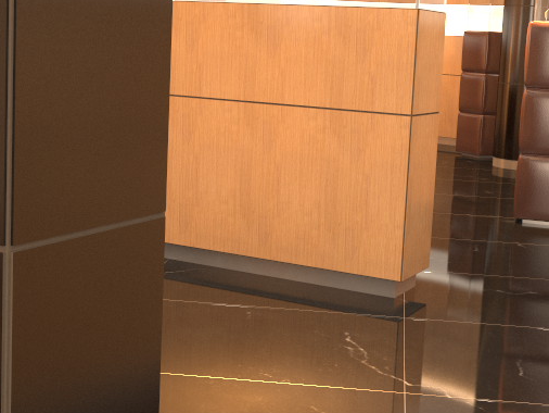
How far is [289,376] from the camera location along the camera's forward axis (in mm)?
3694

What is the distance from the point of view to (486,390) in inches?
143

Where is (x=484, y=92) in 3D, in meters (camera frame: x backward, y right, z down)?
(-11.17, 2.47, -1.33)

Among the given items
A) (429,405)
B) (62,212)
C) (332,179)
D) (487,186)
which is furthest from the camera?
(487,186)

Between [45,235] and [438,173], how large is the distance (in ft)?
28.1

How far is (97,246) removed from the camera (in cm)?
163

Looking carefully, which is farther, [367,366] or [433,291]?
[433,291]

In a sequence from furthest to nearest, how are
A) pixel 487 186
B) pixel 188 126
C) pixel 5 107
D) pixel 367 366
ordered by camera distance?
pixel 487 186, pixel 188 126, pixel 367 366, pixel 5 107

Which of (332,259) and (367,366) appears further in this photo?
(332,259)

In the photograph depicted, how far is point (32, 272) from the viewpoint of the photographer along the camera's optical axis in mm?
1499

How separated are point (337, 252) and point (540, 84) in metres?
2.80

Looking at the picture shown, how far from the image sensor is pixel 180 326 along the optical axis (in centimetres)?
426

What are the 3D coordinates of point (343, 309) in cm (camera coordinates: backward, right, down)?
(-465, 33, 49)

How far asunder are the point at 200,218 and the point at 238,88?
0.76 m

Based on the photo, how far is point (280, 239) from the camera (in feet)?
16.7

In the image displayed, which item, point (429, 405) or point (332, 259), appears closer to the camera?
point (429, 405)

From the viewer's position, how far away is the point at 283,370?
3763mm

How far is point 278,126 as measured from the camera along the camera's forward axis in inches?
198

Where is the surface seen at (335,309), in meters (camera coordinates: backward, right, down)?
(-4.64, 0.30, 0.49)

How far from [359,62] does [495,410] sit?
1986mm

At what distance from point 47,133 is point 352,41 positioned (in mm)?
3427

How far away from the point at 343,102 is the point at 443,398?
5.91ft

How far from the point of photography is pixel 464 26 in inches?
487
